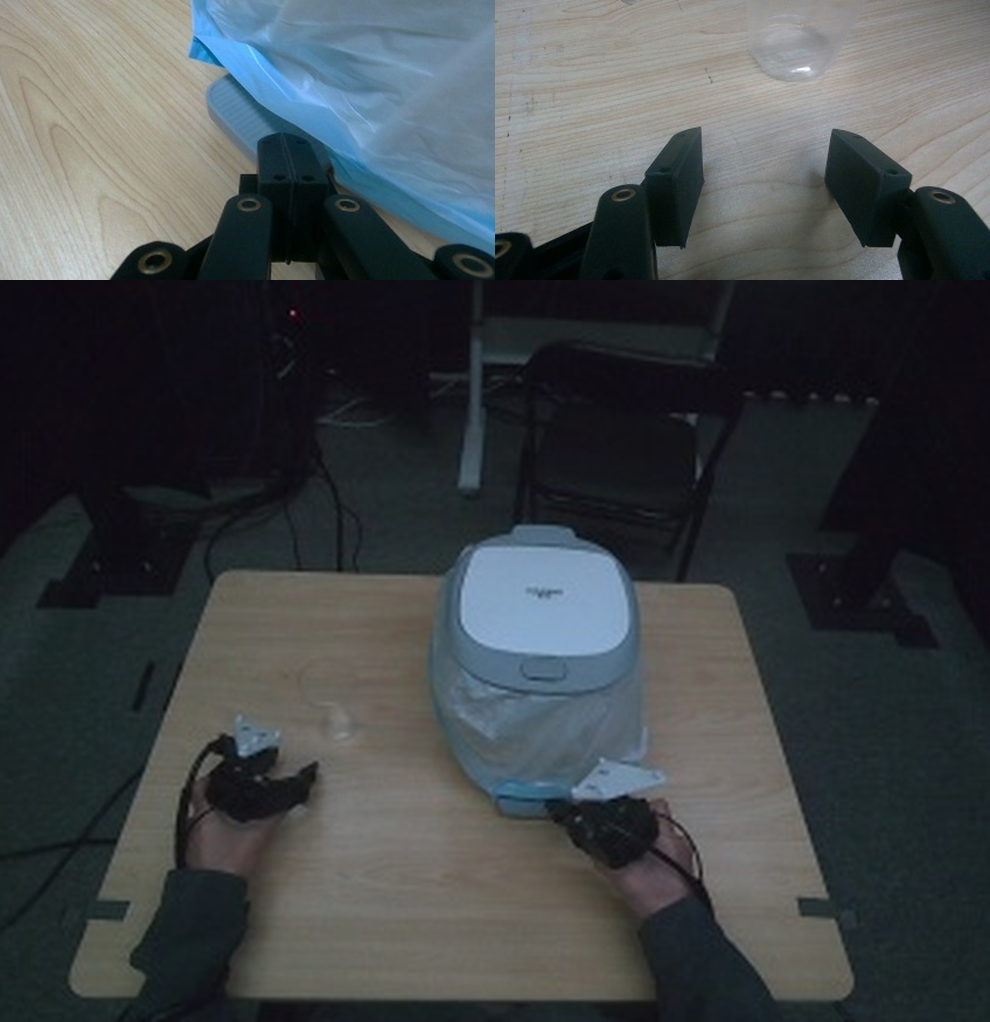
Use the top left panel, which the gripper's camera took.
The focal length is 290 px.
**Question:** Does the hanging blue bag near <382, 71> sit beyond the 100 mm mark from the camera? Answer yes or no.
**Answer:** no

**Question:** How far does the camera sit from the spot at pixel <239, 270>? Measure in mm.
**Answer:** about 52 mm

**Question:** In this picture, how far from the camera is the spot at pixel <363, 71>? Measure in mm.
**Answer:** about 84 mm

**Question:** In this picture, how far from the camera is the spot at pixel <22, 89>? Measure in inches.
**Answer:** about 7.1 in

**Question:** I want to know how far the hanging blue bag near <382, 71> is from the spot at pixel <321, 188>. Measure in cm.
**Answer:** about 3.6 cm

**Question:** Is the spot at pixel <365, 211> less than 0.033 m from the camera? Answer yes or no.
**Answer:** no

